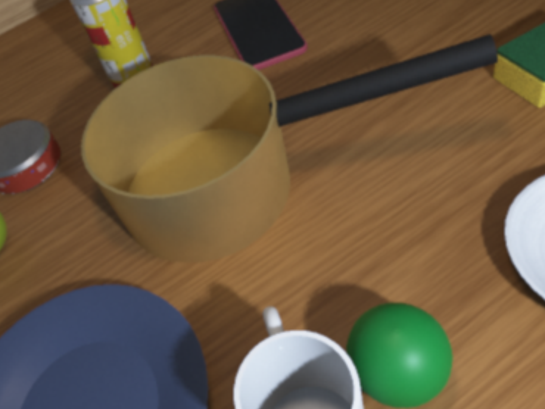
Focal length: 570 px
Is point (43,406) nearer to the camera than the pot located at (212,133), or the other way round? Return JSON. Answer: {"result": "point (43,406)"}
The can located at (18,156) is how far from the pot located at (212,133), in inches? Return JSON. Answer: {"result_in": 8.0}
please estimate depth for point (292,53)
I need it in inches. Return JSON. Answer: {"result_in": 25.4}
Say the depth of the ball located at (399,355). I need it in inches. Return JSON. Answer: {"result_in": 13.9}
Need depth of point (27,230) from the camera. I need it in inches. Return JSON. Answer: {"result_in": 21.9}
